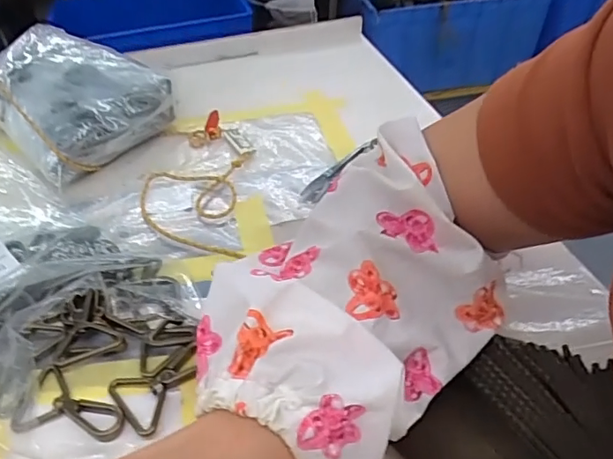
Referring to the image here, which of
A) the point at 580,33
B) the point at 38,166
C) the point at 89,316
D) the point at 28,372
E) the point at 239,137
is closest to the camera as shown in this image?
the point at 580,33

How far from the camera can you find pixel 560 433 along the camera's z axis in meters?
0.25

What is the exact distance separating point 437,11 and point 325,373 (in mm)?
2241

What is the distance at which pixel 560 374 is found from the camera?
0.904ft

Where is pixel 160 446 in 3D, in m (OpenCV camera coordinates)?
(-0.061, 0.091, 0.203)

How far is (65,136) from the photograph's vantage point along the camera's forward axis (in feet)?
1.40

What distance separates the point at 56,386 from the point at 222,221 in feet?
0.58

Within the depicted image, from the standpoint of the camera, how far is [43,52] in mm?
481

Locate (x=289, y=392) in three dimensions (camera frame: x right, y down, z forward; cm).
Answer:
(-0.8, 6.8, 21.2)

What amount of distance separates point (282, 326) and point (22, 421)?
0.16 m

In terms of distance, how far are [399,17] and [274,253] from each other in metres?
2.06

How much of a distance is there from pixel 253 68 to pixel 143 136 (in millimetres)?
259

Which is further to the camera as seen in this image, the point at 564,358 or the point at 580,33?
the point at 564,358

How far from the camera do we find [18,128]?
1.482 feet

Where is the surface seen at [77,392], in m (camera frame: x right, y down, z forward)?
(-0.132, 0.095, 0.273)

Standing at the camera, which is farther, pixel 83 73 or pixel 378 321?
pixel 83 73

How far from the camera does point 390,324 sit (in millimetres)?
250

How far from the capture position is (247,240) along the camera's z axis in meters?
0.38

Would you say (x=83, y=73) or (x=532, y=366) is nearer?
(x=532, y=366)

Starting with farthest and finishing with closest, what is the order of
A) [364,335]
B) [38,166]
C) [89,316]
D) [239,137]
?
[239,137]
[38,166]
[89,316]
[364,335]

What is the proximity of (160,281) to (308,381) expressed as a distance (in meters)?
0.16

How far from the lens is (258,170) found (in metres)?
0.46

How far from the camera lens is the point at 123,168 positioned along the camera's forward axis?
1.558ft
